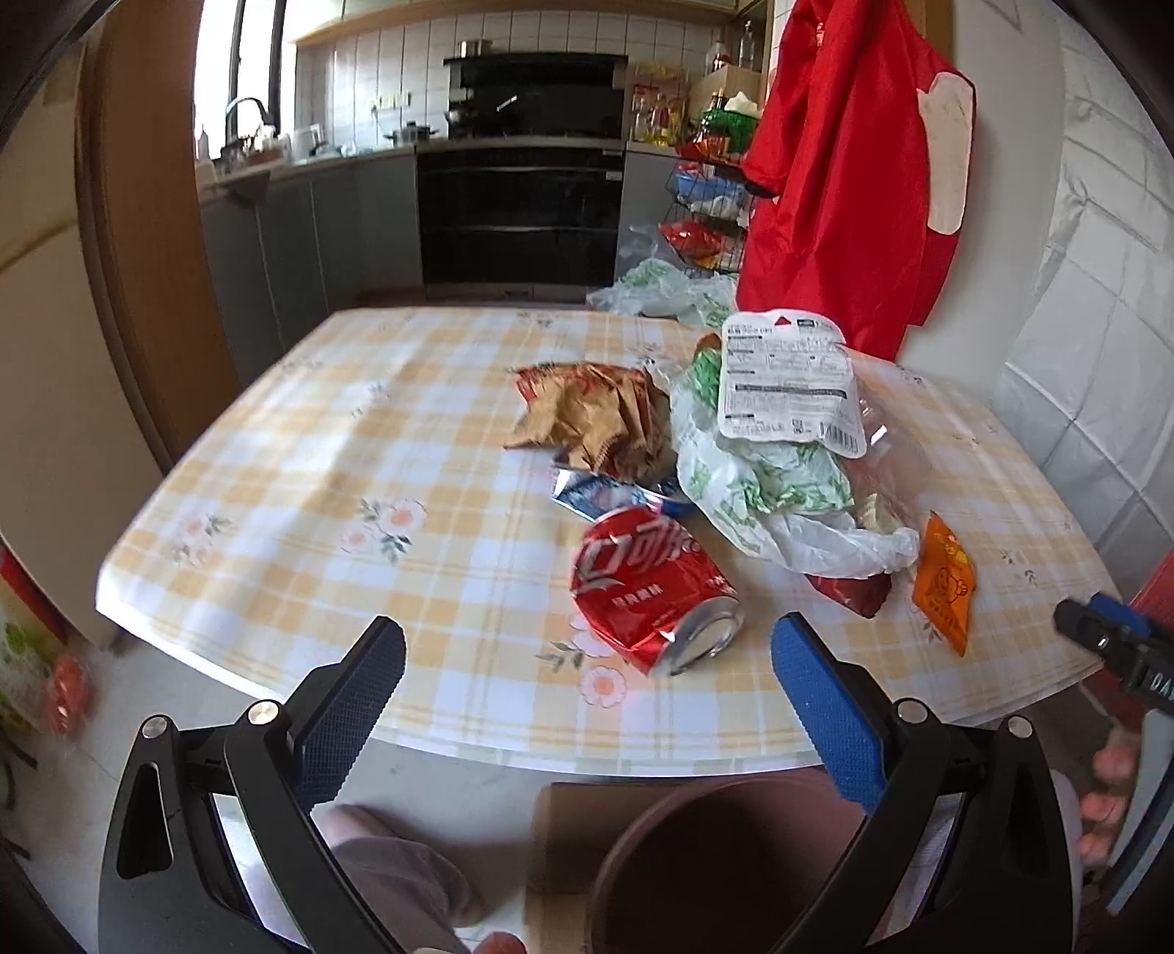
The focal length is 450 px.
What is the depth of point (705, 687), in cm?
24.4
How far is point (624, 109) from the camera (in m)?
1.665
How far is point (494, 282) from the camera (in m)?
1.942
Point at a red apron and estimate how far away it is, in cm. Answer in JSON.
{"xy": [853, 240], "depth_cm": 50.8}
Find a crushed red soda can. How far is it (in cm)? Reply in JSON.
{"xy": [646, 584], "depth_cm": 26.8}
